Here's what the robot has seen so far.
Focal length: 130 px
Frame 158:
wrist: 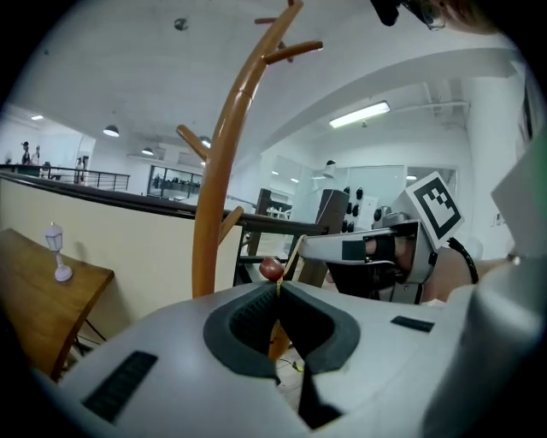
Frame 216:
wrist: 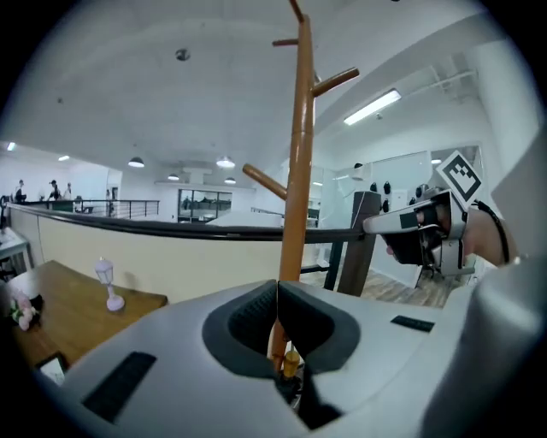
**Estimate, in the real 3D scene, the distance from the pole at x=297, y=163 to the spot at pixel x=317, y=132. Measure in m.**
about 1.83 m

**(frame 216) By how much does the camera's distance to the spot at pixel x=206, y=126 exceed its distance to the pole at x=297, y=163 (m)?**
about 2.95 m

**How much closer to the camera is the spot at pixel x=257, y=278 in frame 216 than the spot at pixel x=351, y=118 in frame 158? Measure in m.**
1.30 m

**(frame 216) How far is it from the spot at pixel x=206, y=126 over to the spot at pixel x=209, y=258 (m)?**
about 4.28 m

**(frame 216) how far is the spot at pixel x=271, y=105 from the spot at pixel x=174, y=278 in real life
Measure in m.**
about 3.58 m

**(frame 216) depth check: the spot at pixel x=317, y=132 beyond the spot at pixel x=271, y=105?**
no

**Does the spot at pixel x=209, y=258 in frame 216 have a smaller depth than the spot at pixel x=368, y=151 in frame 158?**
yes

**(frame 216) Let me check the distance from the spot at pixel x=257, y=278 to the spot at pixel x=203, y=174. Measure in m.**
about 6.08 m

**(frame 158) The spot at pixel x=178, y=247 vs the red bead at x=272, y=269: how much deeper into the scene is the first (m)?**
about 0.29 m

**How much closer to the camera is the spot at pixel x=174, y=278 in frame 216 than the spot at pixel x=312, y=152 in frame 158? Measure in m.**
3.28 m

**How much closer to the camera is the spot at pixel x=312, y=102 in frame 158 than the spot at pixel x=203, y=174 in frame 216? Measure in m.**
4.17 m

